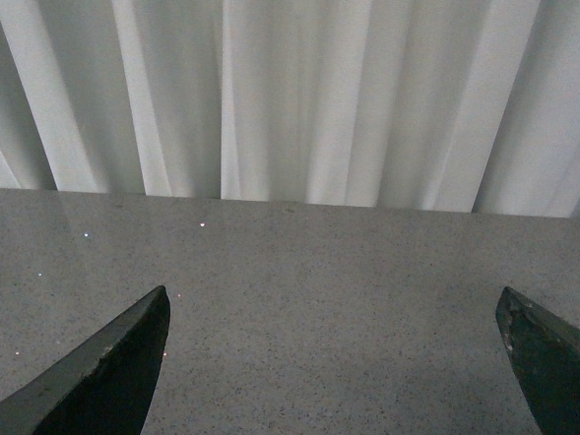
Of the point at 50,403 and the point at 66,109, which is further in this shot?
the point at 66,109

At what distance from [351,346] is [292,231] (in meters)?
0.234

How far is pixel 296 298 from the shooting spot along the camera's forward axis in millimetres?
481

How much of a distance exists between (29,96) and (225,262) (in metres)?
0.392

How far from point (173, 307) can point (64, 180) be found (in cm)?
37.9

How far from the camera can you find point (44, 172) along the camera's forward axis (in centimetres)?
70.2

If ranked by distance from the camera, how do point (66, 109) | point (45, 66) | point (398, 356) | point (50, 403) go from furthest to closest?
point (66, 109) → point (45, 66) → point (398, 356) → point (50, 403)

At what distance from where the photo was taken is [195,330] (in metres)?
0.434

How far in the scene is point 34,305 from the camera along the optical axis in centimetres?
46.0

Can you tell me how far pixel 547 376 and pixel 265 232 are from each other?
0.534 m

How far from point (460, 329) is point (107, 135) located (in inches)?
23.59

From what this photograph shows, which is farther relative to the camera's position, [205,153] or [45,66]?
[205,153]

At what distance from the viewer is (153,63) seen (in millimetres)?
543

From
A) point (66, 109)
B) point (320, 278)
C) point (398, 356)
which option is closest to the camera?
point (398, 356)

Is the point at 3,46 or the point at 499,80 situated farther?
the point at 3,46

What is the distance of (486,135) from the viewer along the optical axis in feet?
1.922

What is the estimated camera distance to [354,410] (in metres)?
0.355

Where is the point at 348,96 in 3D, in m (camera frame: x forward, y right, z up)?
(0.564, 0.084, 0.173)

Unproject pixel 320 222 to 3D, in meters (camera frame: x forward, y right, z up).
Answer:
(0.638, 0.050, -0.009)

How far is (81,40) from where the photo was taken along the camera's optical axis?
56.1 cm

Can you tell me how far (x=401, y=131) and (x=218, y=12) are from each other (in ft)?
1.038

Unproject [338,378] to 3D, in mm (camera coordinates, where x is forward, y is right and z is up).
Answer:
(384, 48, -158)

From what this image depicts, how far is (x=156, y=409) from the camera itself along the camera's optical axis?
35.2 centimetres
